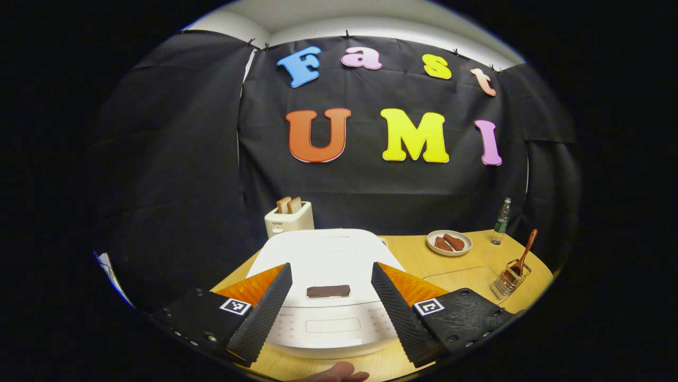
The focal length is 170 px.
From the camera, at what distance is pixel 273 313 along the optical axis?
8.1cm

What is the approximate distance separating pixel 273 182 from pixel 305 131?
0.323m

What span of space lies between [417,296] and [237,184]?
87.8 centimetres

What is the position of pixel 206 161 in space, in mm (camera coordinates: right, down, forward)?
(-592, -167, 571)

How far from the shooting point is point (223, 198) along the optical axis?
674 mm

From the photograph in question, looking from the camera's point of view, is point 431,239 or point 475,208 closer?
point 431,239

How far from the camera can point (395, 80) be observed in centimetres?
65.2

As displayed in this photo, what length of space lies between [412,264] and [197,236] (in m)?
0.878

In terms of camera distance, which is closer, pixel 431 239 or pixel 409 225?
pixel 431 239

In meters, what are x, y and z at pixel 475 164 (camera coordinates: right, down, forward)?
(0.720, -0.181, 0.662)

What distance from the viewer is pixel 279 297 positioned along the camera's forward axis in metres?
0.101

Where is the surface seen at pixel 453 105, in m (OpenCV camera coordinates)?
(0.623, -0.549, 0.634)

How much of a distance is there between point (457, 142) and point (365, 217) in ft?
2.151

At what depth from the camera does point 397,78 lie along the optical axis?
646mm

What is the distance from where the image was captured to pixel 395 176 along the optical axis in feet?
2.455

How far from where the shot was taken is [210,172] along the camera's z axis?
595mm

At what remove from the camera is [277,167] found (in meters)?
0.768

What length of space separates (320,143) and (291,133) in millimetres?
157

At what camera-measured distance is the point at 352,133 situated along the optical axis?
735 millimetres

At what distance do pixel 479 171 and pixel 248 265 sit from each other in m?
1.147
